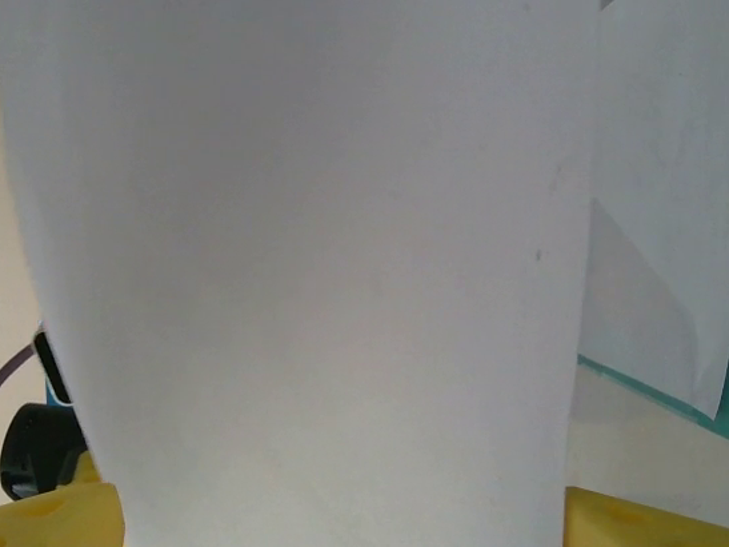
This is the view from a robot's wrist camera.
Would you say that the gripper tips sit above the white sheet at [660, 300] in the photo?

no

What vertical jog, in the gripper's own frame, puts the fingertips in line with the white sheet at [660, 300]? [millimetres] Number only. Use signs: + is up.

-88

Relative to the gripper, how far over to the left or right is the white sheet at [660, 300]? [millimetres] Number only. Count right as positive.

245

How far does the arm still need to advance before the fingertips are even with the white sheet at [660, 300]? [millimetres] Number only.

284

